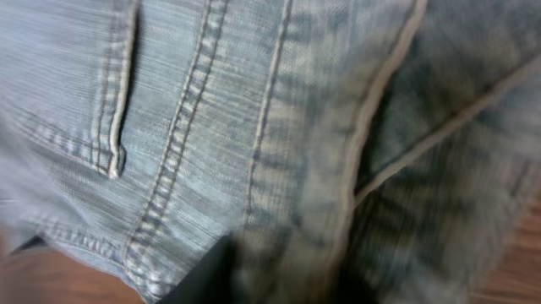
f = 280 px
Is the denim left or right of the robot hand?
right
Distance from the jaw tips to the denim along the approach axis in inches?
2.2 in
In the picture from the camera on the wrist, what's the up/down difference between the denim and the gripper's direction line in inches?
1.0 in up
